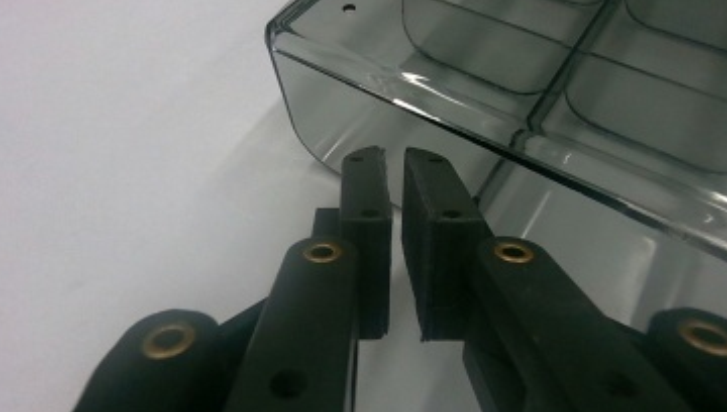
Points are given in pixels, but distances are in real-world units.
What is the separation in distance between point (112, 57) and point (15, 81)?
1.53 inches

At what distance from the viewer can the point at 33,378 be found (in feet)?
0.370

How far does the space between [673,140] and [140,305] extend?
0.169m

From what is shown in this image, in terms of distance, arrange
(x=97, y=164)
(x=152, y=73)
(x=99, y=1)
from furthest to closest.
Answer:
(x=99, y=1) → (x=152, y=73) → (x=97, y=164)

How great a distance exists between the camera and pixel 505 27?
0.559 feet

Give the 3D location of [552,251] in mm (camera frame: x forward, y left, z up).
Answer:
(121, -52, -12)

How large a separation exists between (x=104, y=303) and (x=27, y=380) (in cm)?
2.4

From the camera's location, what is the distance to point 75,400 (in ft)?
0.359

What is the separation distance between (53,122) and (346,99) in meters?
0.124

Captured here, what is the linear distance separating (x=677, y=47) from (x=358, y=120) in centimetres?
13.6

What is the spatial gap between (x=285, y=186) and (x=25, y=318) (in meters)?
0.081

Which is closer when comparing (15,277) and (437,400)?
(437,400)

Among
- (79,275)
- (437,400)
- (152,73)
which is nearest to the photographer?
(437,400)

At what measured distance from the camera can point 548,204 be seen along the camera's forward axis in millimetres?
128

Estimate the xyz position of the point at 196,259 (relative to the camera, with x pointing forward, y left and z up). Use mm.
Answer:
(128, 49, -16)

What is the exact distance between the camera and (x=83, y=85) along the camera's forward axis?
0.563 ft

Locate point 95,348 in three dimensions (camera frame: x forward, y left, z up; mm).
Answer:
(116, 71, -38)

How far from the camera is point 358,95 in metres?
0.103

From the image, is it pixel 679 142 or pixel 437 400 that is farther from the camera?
pixel 679 142

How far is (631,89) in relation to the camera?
0.497ft

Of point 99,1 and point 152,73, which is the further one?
point 99,1

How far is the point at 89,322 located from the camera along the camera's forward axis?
120mm

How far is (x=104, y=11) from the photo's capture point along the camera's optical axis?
0.198 metres
